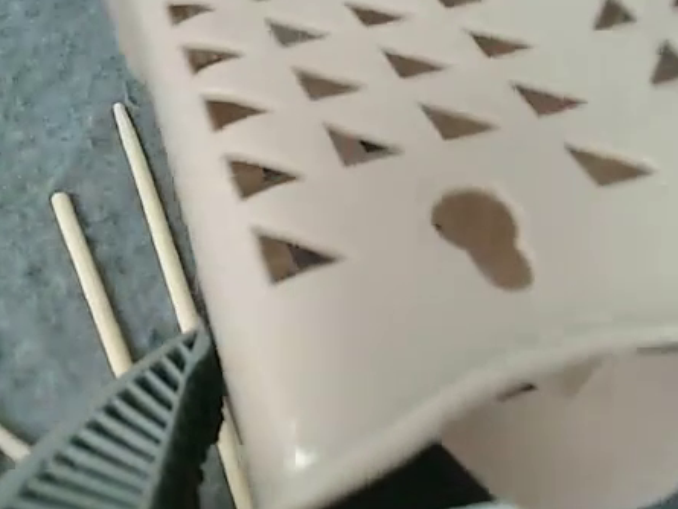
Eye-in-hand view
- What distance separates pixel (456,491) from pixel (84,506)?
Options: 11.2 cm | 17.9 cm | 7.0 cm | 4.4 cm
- 4.4 cm
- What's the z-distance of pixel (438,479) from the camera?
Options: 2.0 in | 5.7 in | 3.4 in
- 3.4 in
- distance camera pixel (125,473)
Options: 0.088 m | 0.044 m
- 0.088 m
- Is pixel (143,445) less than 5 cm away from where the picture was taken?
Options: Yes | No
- No
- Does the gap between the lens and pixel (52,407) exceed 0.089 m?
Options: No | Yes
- Yes
